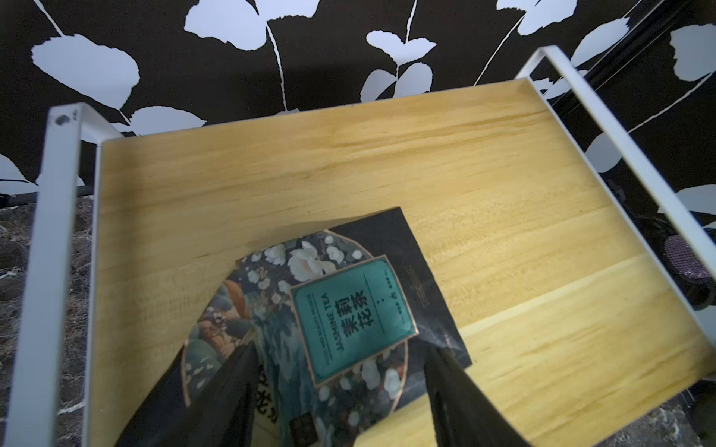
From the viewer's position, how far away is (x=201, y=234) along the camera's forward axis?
12.3 centimetres

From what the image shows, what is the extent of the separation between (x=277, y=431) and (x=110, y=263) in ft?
0.330

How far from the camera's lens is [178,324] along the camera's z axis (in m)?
0.108

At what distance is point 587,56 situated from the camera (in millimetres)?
516

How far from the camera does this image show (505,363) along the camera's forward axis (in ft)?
0.387

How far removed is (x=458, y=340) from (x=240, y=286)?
0.105 m

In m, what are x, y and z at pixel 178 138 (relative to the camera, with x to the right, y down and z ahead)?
(-0.096, -0.041, 0.140)

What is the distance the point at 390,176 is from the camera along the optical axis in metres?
0.148

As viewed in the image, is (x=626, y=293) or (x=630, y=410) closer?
(x=630, y=410)

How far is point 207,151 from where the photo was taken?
0.140 m

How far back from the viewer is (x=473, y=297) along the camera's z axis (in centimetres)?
12.7

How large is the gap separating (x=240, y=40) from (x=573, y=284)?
1.346 ft

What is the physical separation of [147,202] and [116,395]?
0.078 meters

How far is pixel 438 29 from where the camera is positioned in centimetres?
38.3

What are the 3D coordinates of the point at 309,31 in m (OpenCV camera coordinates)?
(-0.057, -0.235, 0.338)

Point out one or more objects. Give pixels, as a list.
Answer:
- green-label tea bag [349,309]

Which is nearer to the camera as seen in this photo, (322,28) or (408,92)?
(322,28)
